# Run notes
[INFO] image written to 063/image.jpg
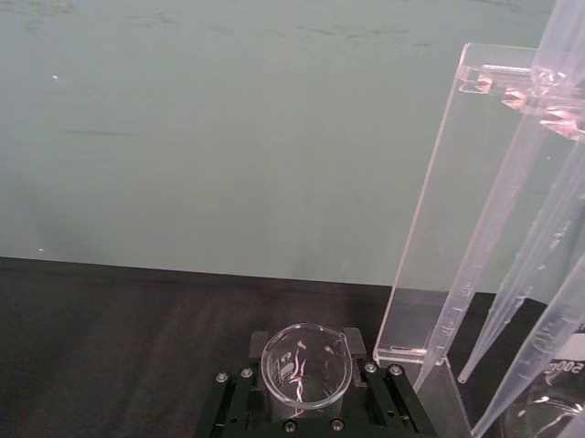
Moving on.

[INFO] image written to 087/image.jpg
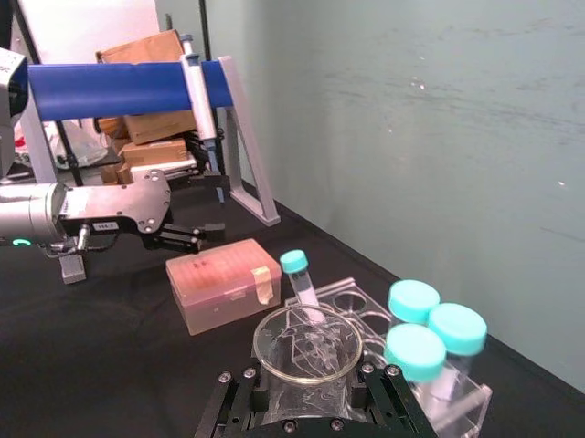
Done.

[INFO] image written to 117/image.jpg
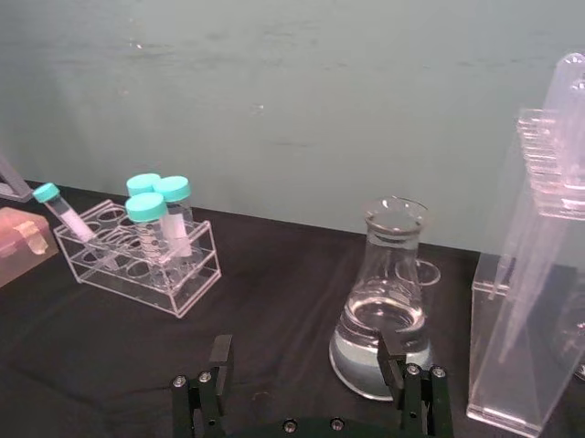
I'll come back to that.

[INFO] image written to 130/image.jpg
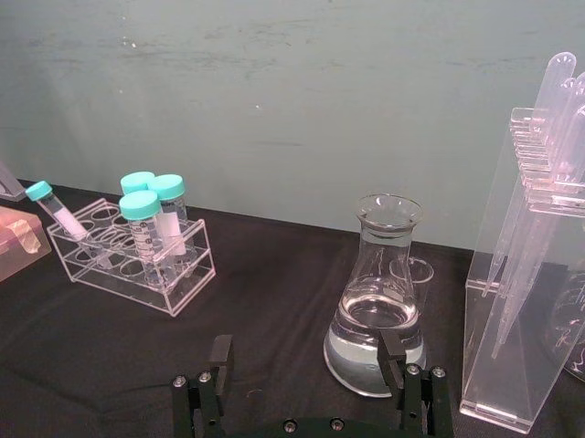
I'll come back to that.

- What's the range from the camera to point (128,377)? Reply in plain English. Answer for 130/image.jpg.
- Depth: 30.8 cm.
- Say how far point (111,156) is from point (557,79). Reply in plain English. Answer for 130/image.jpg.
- roughly 112.6 cm
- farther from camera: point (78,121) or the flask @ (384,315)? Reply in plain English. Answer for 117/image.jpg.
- I'd go with point (78,121).
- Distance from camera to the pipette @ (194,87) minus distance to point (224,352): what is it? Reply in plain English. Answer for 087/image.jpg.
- Looks like 13.7 cm.
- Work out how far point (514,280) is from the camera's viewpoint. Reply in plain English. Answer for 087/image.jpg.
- It's 72.5 cm away.
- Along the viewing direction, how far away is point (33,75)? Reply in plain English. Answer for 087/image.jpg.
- Depth: 43.4 cm.
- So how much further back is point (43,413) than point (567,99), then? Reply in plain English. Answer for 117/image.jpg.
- About 6.7 cm further away.
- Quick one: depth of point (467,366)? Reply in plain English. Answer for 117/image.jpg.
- Looks like 30.6 cm.
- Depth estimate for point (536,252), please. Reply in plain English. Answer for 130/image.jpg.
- Maybe 19.1 cm.
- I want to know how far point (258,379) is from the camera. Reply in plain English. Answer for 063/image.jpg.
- Depth: 13.6 cm.
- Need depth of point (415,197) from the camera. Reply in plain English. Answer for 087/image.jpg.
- That's 88.7 cm.
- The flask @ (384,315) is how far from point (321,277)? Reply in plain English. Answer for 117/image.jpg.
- Looks like 16.5 cm.
